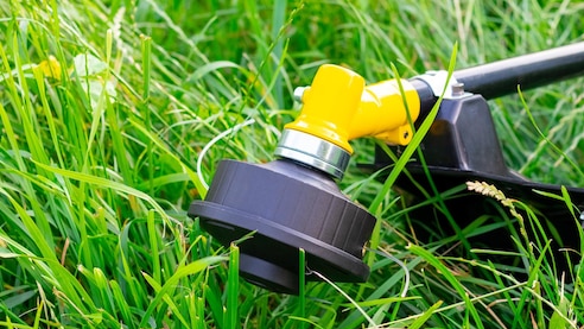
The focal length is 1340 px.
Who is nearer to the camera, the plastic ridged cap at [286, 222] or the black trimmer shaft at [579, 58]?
the plastic ridged cap

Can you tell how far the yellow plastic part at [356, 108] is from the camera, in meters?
approximately 0.908 meters

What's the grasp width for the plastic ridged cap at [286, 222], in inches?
approximately 4.2 inches

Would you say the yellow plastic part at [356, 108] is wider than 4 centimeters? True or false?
true

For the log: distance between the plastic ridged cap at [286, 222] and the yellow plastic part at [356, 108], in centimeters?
approximately 10.5 centimeters

